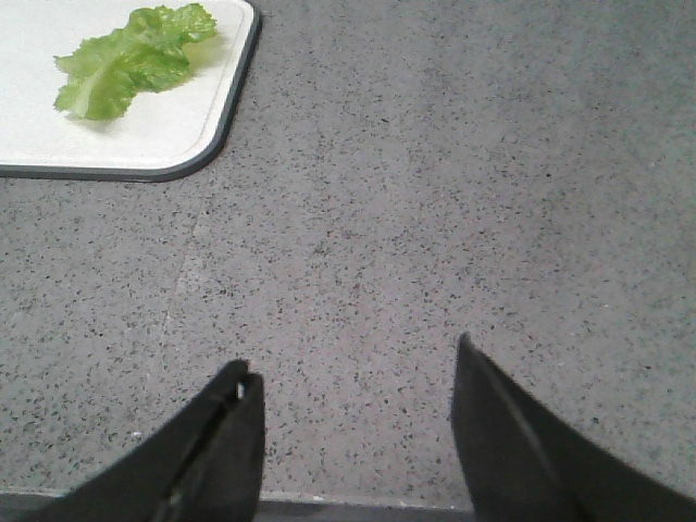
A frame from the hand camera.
the lettuce seen at (132,60) side relative to gripper (left/right): left
the lettuce seen at (132,60) range from camera (centimeters): 42.9
Vertical direction from the tool axis to the lettuce seen at (132,60) in wrist view: up
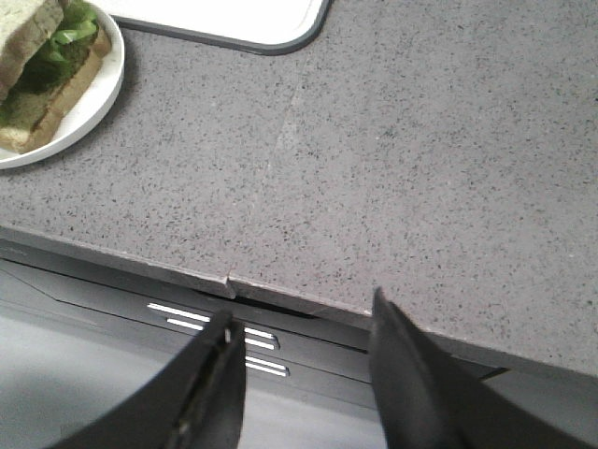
the plate seen at (96,102) side relative to gripper (left/right): left
the plate seen at (96,102) range from camera (centimeters): 38.0
Vertical direction from the tool axis to the thick bread slice seen at (28,21) in wrist view: up
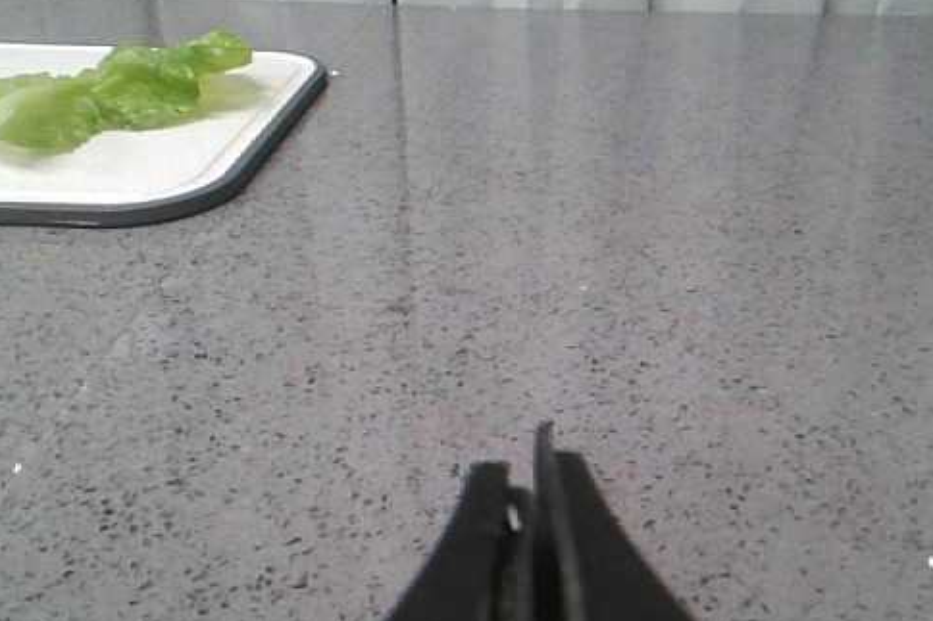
the lettuce seen at (143,87) side relative to gripper (left/right): left
the lettuce seen at (143,87) range from camera (centimeters): 46.0
